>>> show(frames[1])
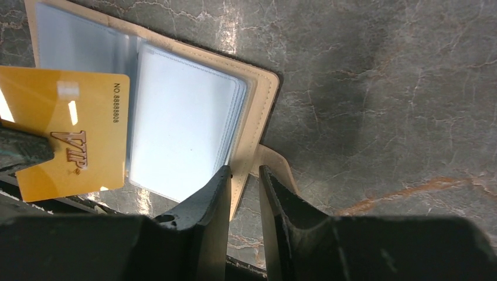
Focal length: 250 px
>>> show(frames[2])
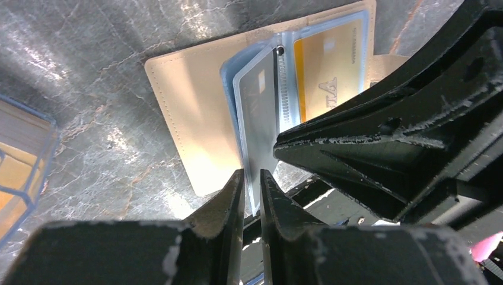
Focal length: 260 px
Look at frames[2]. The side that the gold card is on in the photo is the right.
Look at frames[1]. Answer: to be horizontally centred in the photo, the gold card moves right.
